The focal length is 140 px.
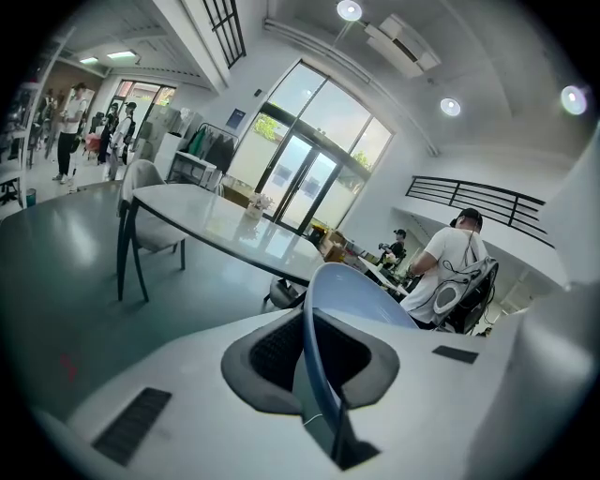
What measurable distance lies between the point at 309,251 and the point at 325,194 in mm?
3152

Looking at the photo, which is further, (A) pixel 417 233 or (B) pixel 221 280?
(A) pixel 417 233

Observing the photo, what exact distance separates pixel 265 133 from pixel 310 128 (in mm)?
1151

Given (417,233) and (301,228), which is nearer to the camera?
(301,228)

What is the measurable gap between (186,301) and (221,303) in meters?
0.284

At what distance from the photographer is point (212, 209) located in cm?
74.4

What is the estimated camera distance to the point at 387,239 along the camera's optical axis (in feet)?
14.633

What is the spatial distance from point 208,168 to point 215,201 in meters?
1.801

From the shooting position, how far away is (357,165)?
145.18 inches

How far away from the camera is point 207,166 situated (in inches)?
77.73

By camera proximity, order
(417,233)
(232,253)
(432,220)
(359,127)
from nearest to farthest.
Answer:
(232,253) → (432,220) → (359,127) → (417,233)

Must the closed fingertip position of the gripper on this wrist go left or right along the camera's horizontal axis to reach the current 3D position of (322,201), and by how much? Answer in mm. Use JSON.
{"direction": "right", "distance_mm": 583}

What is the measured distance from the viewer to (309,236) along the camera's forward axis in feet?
12.638

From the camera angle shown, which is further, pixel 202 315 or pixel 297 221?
pixel 297 221

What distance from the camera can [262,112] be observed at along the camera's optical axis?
9.003 feet

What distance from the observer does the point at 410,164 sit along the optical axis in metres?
3.635

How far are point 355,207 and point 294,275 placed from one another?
3.748 m

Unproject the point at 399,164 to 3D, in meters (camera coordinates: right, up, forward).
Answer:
(3.047, 2.340, 3.613)

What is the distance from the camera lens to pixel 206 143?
2.422 metres

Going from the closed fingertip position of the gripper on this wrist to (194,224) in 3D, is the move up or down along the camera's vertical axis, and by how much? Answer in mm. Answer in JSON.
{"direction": "up", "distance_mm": 116}

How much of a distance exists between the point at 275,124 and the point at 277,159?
946 millimetres

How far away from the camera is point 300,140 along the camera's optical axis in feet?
10.563

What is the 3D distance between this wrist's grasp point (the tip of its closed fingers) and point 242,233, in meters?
0.674

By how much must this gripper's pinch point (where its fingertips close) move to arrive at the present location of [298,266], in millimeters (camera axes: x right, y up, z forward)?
(-27, -88, 608)

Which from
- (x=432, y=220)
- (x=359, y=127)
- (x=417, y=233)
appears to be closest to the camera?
(x=432, y=220)

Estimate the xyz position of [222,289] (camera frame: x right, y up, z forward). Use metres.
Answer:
(-0.723, -0.456, 1.152)

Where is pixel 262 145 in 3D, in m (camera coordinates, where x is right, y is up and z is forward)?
(-1.009, 2.354, 3.116)
